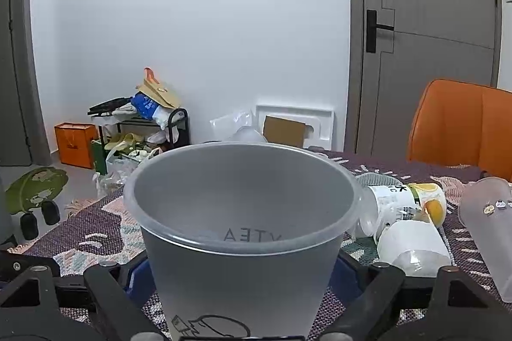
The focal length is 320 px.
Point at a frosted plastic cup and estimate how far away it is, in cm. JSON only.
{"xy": [240, 227], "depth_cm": 14.1}
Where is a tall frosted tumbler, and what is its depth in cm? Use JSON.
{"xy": [501, 238], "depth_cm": 26.4}
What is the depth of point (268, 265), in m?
0.082
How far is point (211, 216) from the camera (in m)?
0.138
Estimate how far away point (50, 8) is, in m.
2.039
